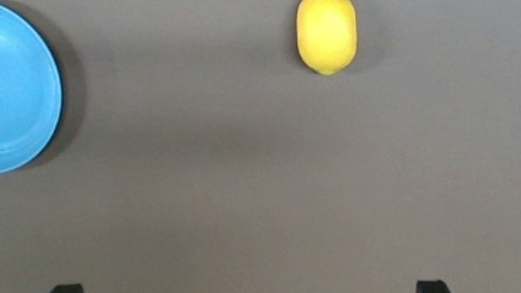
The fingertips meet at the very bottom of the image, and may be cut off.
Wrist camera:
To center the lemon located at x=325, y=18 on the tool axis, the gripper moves 0.05 meters right and 0.08 meters up.
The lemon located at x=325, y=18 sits 0.39 meters from the gripper's fingertips.
